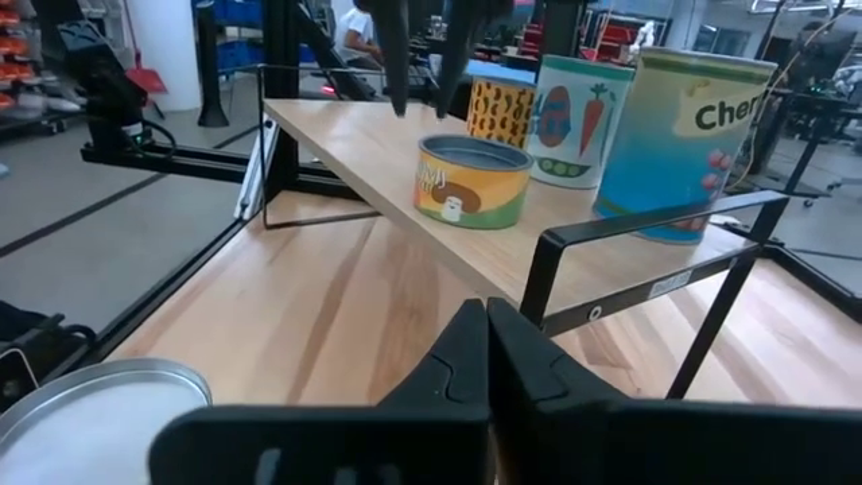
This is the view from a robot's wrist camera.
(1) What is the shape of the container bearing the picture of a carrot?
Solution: Roughly cylindrical.
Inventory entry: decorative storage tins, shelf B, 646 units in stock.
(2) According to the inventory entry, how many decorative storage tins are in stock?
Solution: The inventory entry lists 646 units in stock.
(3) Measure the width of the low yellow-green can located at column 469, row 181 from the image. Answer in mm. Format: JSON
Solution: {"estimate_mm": 59}
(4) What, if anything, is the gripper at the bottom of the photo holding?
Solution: The gripper does not appear to be holding anything.
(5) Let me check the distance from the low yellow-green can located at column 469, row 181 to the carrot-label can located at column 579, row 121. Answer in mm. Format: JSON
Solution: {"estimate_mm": 125}
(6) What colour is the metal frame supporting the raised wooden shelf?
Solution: The metal frame supporting the shelf is black.
